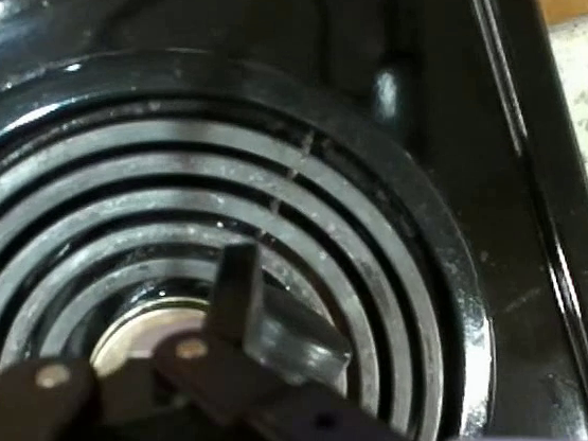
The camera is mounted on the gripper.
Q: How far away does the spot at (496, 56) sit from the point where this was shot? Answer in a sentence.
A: It's roughly 273 millimeters from the lens.
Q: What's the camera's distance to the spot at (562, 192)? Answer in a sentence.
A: The spot at (562, 192) sits about 277 millimeters away.
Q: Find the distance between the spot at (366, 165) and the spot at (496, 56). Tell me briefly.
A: Close to 61 millimeters.
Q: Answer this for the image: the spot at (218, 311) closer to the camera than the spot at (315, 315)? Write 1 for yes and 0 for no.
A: 1
